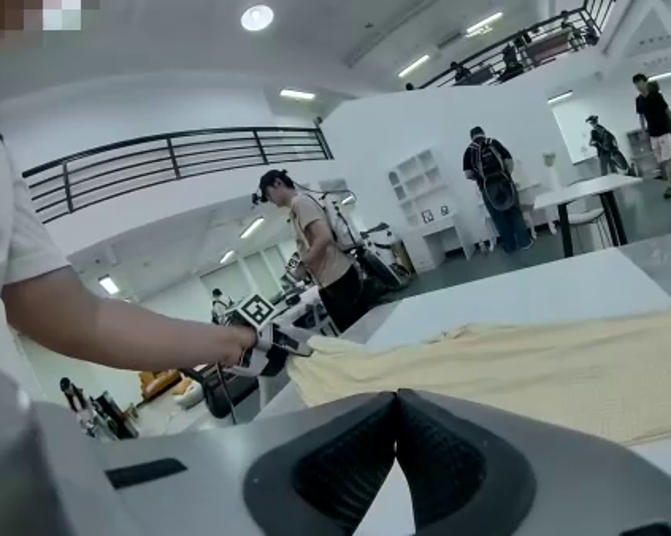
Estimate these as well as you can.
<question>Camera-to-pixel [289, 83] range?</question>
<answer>~496 centimeters</answer>
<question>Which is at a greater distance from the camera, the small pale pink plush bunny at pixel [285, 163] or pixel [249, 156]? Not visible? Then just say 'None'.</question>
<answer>None</answer>
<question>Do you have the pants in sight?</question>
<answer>Yes</answer>
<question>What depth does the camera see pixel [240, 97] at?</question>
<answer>~419 centimeters</answer>
